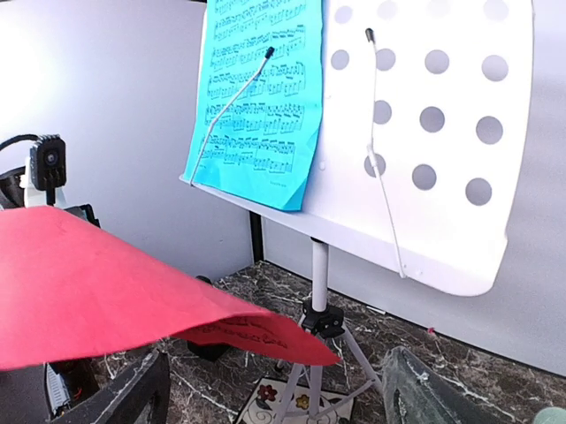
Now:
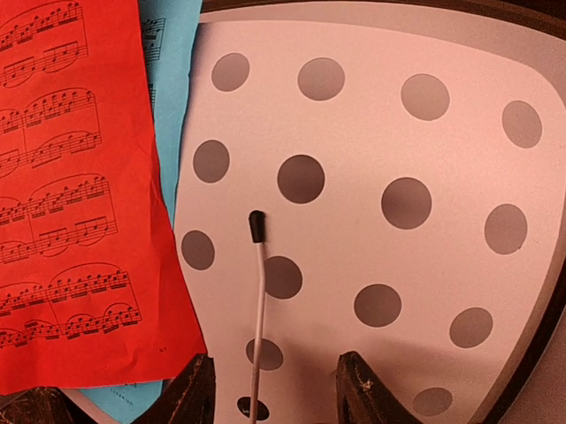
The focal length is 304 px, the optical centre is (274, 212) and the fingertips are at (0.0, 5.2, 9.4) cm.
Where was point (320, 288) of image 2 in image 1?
[405, 58]
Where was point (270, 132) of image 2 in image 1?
out of view
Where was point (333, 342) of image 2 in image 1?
[417, 89]
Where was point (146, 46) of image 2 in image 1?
out of view
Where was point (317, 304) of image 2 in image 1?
[405, 68]
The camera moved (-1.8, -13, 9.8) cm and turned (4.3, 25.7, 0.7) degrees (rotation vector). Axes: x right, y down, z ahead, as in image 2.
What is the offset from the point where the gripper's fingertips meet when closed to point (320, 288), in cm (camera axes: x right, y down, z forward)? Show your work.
Match in image 1: (405, 58)
Lens distortion: too large to triangulate
Estimated depth ≈ 12.3 cm
Right of the camera = (x - centre x) * depth / focal length = (320 - 274) * 12.3 / 304 = 1.9 cm
Down from the camera = (y - centre y) * depth / focal length = (288 - 212) * 12.3 / 304 = 3.1 cm
From the fingertips = (right, down, depth) - fingertips = (1.9, 3.1, 12.3) - (0.0, 5.2, 9.4) = (1.9, -2.1, 2.9) cm
Between the fingers? no
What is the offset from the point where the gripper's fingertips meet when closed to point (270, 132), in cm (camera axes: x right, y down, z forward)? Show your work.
Match in image 1: out of view, so can't triangulate
Estimated depth ≈ 12.4 cm
Right of the camera = (x - centre x) * depth / focal length = (270 - 274) * 12.4 / 304 = -0.2 cm
Down from the camera = (y - centre y) * depth / focal length = (132 - 212) * 12.4 / 304 = -3.3 cm
From the fingertips = (right, down, depth) - fingertips = (-0.2, -3.3, 12.4) - (0.0, 5.2, 9.4) = (-0.2, -8.5, 3.0) cm
Between the fingers? no
